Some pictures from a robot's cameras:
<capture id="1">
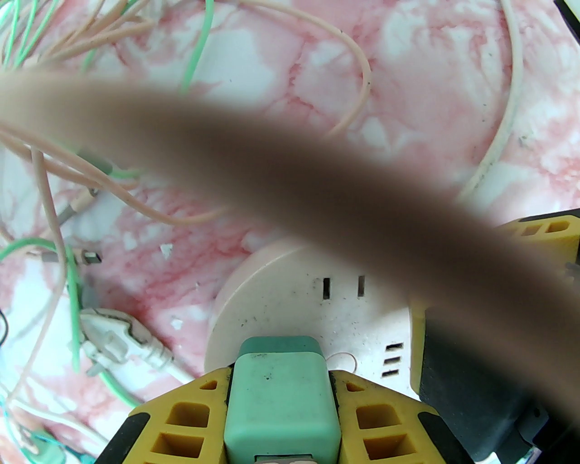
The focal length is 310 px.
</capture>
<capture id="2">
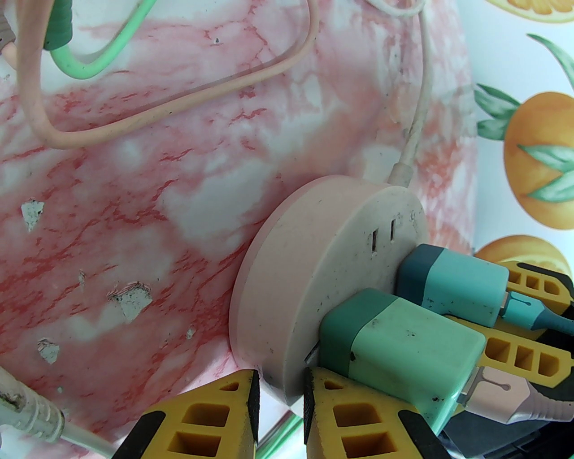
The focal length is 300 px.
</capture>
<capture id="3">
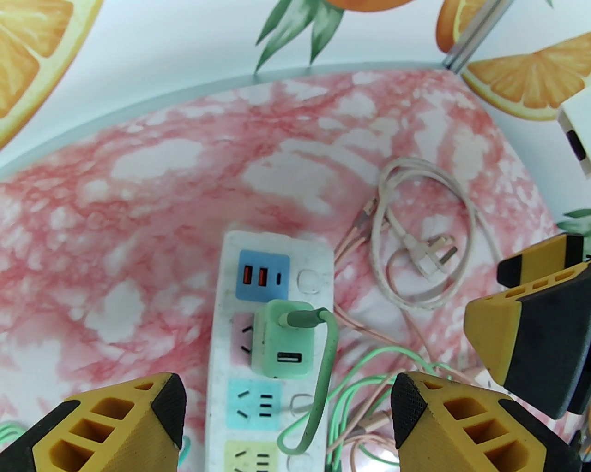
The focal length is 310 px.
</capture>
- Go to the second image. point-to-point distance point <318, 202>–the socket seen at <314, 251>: 1.9 cm
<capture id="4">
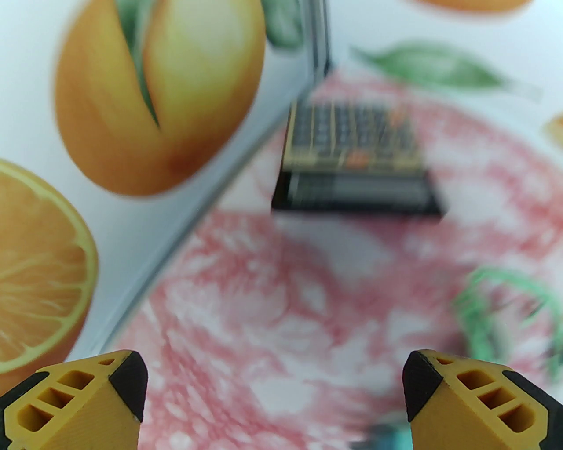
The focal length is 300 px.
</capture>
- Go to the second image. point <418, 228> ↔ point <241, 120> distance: 8.4 cm
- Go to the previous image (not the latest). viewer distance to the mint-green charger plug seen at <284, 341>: 14.5 cm
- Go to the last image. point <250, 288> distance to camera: 24.8 cm
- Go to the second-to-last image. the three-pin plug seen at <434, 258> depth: 24.6 cm
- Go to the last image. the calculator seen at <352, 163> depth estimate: 26.6 cm
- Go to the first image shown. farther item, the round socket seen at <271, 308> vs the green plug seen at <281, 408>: the round socket
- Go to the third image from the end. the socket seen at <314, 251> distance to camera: 8.1 cm
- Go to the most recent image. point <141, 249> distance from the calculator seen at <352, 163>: 24.2 cm
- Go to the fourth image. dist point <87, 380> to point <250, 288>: 18.4 cm
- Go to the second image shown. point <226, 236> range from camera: 9.4 cm
